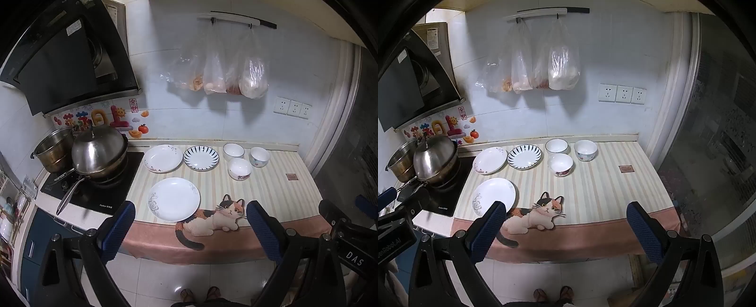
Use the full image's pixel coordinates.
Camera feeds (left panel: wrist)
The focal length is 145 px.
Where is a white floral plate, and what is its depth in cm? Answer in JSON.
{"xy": [163, 157], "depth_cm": 77.0}
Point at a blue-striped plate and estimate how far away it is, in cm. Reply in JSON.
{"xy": [200, 157], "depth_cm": 75.7}
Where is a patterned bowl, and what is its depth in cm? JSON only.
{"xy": [259, 156], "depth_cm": 71.0}
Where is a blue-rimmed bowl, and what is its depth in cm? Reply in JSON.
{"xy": [233, 151], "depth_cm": 72.8}
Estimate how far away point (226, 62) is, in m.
0.47
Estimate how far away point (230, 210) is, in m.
0.53
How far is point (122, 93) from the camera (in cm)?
54.1
